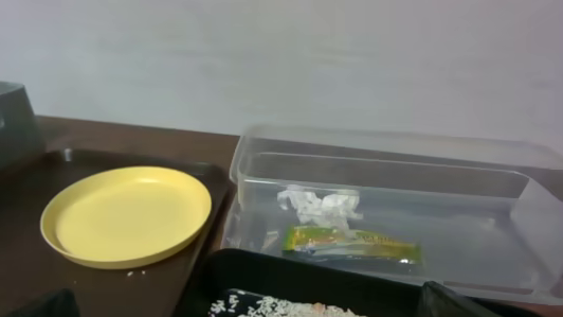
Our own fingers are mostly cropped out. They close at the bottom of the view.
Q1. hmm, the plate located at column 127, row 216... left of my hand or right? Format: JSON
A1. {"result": "left"}

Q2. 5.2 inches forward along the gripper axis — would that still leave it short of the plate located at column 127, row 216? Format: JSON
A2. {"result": true}

